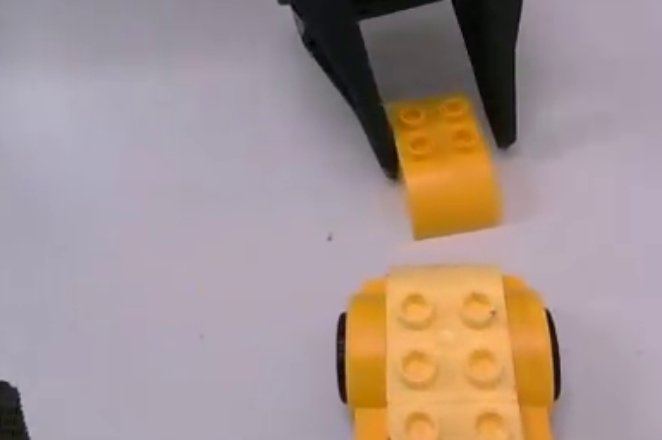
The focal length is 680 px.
To centre the block seen at (x=453, y=195) by trimming the frame, which side should I trim, left or right?

Left

Were the block seen at (x=453, y=195) exchanged with an item placed at the very middle of the picture, in which direction, right or left, would the block seen at (x=453, y=195) be carried?

Left

